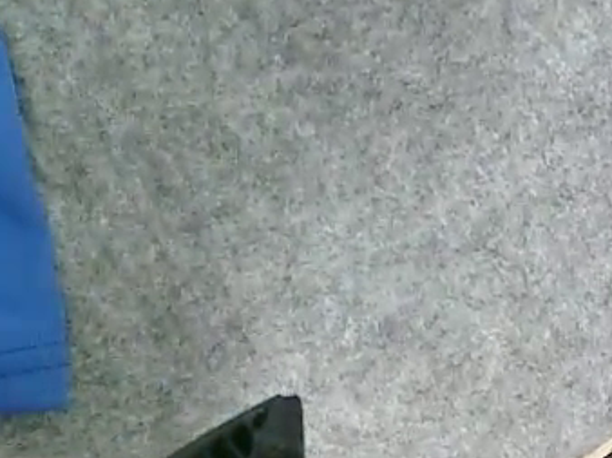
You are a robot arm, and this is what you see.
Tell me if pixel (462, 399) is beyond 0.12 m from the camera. Yes.
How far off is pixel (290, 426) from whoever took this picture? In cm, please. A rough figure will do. 12
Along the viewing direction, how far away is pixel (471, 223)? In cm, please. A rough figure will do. 25
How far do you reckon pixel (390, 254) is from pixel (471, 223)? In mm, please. 28
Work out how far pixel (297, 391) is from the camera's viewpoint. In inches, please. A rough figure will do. 9
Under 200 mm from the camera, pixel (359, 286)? No.
